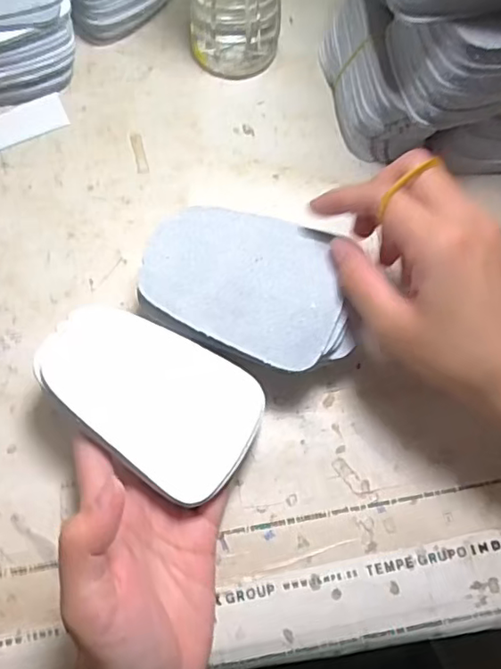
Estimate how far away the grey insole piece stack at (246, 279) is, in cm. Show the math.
Edge pixels: (137, 282), (355, 342)
Actual size ≈ 11.8 cm
Apparent size = √((355 - 137)² + (342 - 282)²) = 226 px
Focal length ≈ 590 px
Distance from the camera = focal length · actual size / apparent size = 590 · 11.8 / 226 = 30.8 cm
